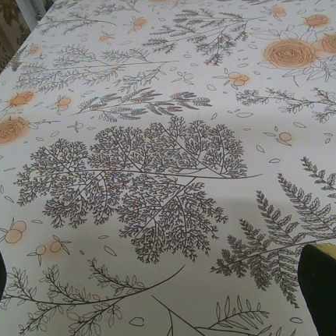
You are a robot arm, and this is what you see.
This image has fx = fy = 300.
Query: Forward distance along the gripper's pointing direction, fingertips to the table cover at (150,86)?
Result: 7.1 inches
